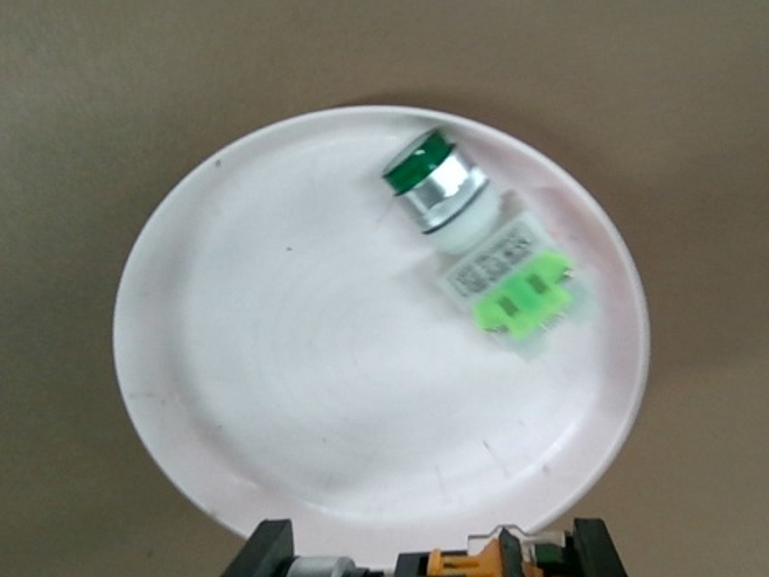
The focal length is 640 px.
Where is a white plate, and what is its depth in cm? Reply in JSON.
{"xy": [307, 379], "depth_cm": 24.4}
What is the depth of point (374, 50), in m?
0.200
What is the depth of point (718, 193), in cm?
23.0
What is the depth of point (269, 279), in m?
0.226
